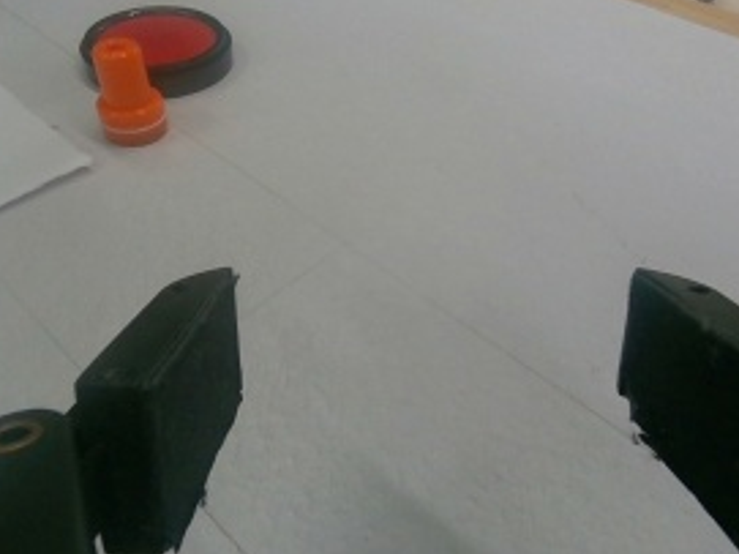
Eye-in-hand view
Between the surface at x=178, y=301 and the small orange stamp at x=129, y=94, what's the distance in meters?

0.174 m

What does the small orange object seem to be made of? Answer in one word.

Plastic

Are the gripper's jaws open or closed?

The gripper's jaws are open.

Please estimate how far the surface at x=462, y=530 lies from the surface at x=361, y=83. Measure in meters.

0.214 m

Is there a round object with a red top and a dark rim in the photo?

Yes, there is a round object with a red top and a dark rim.

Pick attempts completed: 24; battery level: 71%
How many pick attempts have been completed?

24 pick attempts

